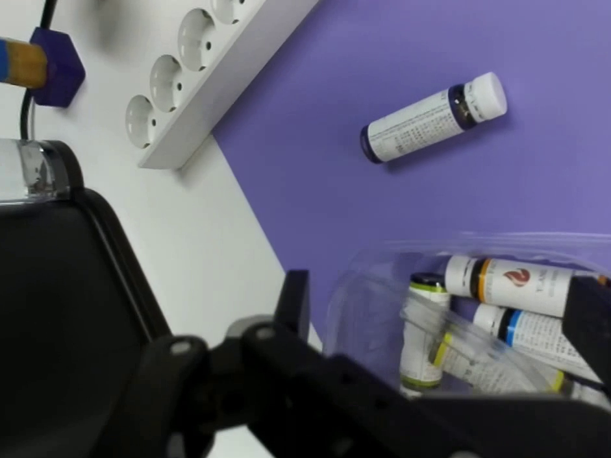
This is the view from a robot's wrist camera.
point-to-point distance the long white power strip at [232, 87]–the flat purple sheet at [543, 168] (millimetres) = 219
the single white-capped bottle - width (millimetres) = 24
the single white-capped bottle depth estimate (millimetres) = 252
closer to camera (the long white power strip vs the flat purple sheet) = flat purple sheet
